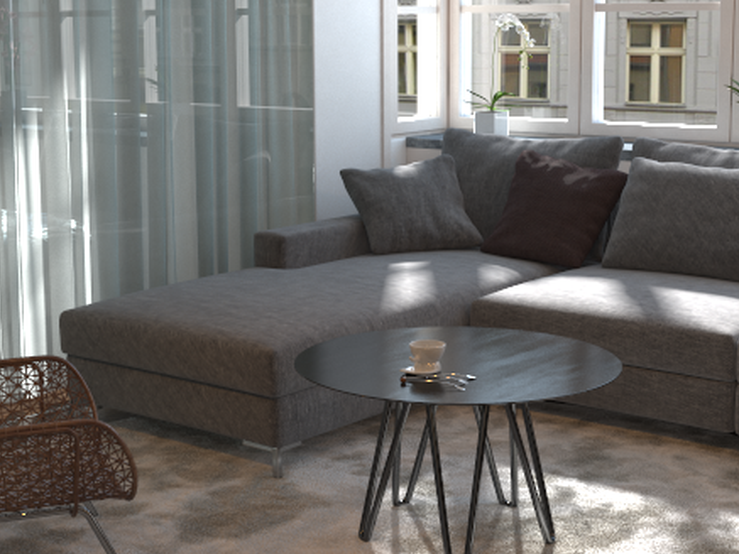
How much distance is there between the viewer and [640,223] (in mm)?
5407

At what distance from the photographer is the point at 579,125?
21.3 ft

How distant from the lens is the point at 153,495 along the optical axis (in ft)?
14.0

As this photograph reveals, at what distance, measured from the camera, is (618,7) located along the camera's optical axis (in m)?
6.30

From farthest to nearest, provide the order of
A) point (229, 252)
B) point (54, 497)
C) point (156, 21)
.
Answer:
point (229, 252) > point (156, 21) > point (54, 497)

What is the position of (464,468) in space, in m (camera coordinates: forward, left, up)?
(4.52, -0.28, -0.58)

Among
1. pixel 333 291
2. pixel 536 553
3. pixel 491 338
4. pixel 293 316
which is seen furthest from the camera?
pixel 333 291

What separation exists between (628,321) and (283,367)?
1134mm

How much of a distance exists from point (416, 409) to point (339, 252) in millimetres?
871

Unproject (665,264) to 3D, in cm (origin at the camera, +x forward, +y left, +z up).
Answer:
(533, -104, 5)

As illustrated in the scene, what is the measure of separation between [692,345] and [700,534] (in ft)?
2.62

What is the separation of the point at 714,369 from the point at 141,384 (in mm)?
1778

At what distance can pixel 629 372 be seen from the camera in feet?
15.6

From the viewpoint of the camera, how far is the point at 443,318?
16.5 feet

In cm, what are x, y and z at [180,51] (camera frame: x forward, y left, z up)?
(552, 70, 84)

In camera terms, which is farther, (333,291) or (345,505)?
(333,291)

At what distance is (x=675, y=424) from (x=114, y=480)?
216cm

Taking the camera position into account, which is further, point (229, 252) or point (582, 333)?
point (229, 252)

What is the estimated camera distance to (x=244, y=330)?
14.9 feet

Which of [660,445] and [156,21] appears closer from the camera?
[660,445]

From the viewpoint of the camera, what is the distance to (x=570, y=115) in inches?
256

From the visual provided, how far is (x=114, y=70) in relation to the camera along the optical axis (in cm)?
527

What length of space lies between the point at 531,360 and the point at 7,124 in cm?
205
